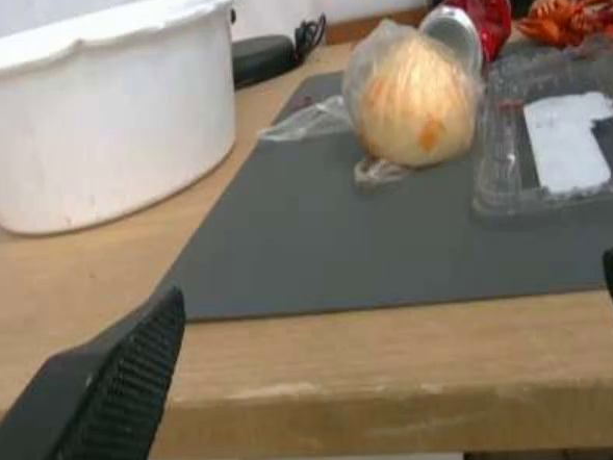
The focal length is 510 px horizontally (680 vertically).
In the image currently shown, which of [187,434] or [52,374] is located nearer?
[52,374]

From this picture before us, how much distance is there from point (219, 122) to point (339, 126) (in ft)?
0.30

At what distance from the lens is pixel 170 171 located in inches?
14.12

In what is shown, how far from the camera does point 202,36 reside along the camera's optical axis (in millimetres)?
350

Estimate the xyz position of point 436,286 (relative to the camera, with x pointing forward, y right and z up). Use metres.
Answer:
(0.210, 0.055, -0.018)

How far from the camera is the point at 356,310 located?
0.21 metres

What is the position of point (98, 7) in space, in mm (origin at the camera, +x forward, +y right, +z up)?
(837, -328, 264)

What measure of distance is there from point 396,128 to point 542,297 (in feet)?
0.45

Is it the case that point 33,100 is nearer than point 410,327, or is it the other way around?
point 410,327

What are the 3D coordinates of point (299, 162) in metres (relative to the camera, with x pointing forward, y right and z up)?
(0.361, -0.004, 0.035)

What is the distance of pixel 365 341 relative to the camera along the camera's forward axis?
7.65 inches

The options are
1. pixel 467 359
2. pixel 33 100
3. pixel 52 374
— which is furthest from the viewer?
pixel 33 100

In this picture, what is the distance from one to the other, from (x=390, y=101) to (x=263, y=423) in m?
0.17

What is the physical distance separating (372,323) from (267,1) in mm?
652

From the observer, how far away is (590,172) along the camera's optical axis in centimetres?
25.0

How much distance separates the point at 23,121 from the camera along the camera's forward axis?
316 millimetres

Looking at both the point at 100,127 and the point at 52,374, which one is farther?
the point at 100,127

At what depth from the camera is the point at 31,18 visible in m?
0.86

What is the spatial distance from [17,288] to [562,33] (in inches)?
18.57

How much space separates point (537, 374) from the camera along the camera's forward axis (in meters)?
0.16

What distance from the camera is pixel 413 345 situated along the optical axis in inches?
7.35

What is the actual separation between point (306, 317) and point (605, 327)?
115 millimetres

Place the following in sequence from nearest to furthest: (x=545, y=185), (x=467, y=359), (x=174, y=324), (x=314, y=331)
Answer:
(x=174, y=324) < (x=467, y=359) < (x=314, y=331) < (x=545, y=185)
